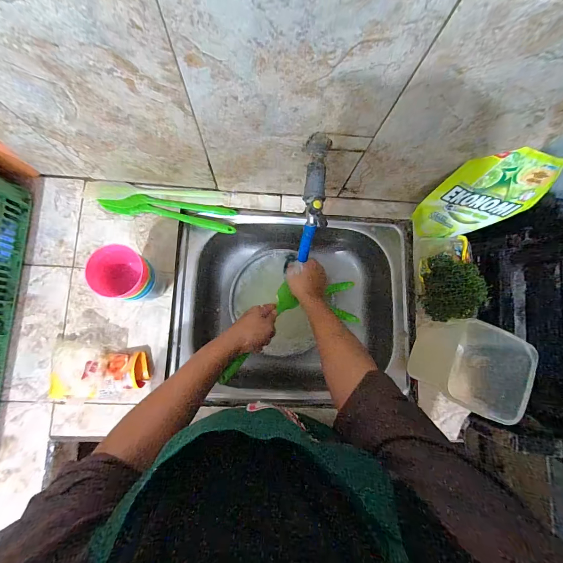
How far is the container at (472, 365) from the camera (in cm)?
53.2
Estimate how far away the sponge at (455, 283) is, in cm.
55.8
